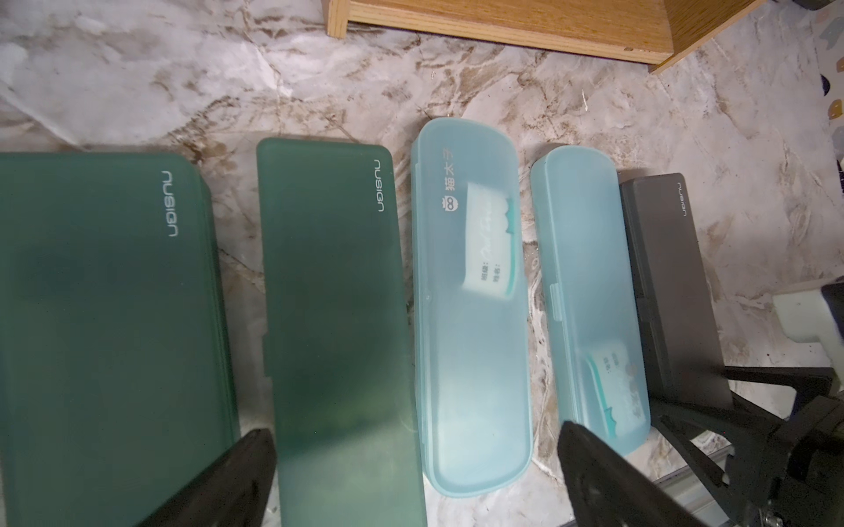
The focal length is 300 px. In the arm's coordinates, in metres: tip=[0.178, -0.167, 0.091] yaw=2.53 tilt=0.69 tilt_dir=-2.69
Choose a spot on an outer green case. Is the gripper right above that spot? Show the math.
Outer green case: pixel (338, 355)
Going straight down, the gripper lands at: (375, 395)
Error right in the image ≈ -0.018 m
Error up in the image ≈ 0.019 m
Image right, in the arm's axes = (cos(yaw), sin(yaw)) = (cos(2.53), sin(2.53)) = (-0.819, 0.574)
Image up, in the arm's axes = (-sin(yaw), cos(yaw)) = (-0.574, -0.819)
Move = error right × image right + error up × image up = -0.018 × (-0.819, 0.574) + 0.019 × (-0.574, -0.819) = (0.004, -0.026) m
New position = tip + move = (0.178, -0.167) + (0.004, -0.026) = (0.182, -0.193) m
Length of the move = √(0.004² + (-0.026)²) = 0.026 m
Lined up (within 0.02 m)? 0.026 ≥ 0.02, so no
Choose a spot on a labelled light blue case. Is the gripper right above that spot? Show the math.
Labelled light blue case: pixel (584, 257)
Going straight down, the gripper lands at: (375, 395)
Error right in the image ≈ 0.158 m
Error up in the image ≈ 0.076 m
Image right, in the arm's axes = (cos(yaw), sin(yaw)) = (cos(2.53), sin(2.53)) = (-0.819, 0.574)
Image up, in the arm's axes = (-sin(yaw), cos(yaw)) = (-0.574, -0.819)
Move = error right × image right + error up × image up = 0.158 × (-0.819, 0.574) + 0.076 × (-0.574, -0.819) = (-0.173, 0.028) m
New position = tip + move = (0.178, -0.167) + (-0.173, 0.028) = (0.005, -0.139) m
Length of the move = √((-0.173)² + 0.028²) = 0.175 m
Lined up (within 0.02 m)? 0.175 ≥ 0.02, so no
